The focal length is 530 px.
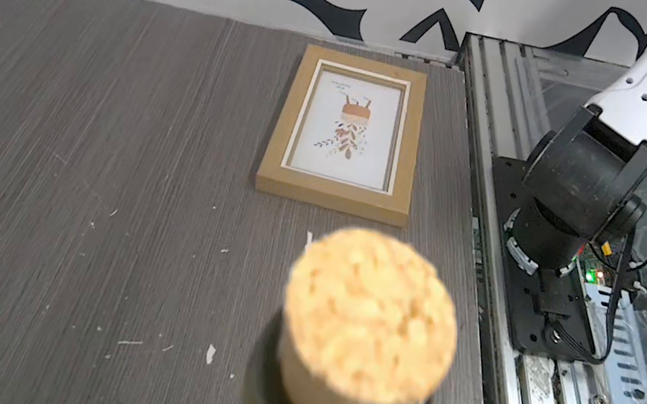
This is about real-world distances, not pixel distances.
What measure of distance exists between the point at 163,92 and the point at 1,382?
10.97 inches

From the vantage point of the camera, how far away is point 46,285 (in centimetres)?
42.0

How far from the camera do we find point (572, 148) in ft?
1.235

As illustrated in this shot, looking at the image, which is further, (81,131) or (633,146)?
(81,131)

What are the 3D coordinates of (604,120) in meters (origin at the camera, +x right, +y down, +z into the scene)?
(0.215, -0.058, 0.379)

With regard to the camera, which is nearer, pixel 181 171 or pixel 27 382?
pixel 27 382

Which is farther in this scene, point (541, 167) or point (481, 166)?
point (481, 166)

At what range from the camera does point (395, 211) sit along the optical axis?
47.8cm

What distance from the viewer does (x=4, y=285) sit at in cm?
41.6

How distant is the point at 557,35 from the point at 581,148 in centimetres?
35.3

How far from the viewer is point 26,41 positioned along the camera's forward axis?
1.853 ft

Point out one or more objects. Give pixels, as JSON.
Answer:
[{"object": "round cork", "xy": [369, 318]}]

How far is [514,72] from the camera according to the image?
2.088 feet

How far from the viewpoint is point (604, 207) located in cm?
36.5

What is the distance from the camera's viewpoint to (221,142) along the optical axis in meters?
0.522

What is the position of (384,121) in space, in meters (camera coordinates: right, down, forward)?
(0.067, -0.082, 0.549)

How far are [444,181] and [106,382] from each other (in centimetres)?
33.3

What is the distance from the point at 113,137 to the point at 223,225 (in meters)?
0.138
